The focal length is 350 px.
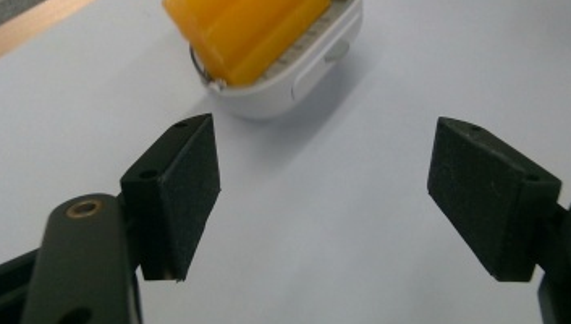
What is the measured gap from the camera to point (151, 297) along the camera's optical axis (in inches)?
8.47

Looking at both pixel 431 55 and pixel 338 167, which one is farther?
pixel 431 55

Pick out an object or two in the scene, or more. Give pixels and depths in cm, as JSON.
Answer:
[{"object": "tray", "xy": [314, 76], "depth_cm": 23.1}]

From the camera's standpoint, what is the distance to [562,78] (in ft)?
0.89

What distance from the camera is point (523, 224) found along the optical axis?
7.5 centimetres

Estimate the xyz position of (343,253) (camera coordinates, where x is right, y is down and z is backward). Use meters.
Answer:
(0.037, 0.057, -0.222)

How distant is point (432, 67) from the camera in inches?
11.00

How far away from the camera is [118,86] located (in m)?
0.28

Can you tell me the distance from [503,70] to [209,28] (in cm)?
23.4

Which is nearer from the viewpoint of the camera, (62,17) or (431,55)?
(431,55)

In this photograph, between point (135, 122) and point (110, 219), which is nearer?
point (110, 219)

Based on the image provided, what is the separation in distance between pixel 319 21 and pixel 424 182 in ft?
0.46

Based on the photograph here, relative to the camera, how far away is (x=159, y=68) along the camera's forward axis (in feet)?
0.95

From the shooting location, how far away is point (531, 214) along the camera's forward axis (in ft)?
0.24

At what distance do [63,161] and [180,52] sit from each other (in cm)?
12.2

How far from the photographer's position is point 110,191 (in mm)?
245

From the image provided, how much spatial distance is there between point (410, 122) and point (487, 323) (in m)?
0.14

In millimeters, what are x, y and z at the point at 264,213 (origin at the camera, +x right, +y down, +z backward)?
(-14, 34, -236)
